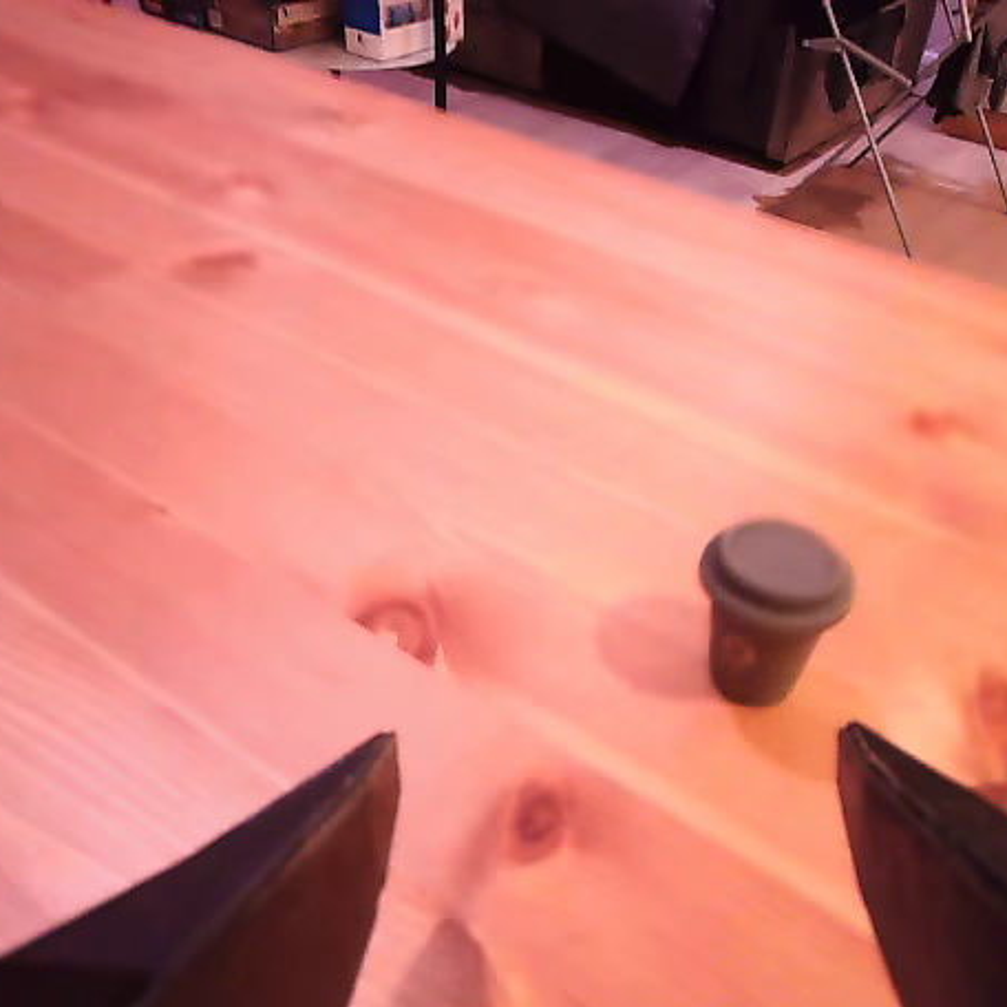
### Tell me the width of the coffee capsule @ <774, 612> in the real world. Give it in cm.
It's about 3.2 cm across.

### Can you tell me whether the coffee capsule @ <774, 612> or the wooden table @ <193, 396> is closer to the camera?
The coffee capsule, it seems.

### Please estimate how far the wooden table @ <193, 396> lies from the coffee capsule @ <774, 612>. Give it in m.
That's roughly 0.222 m.

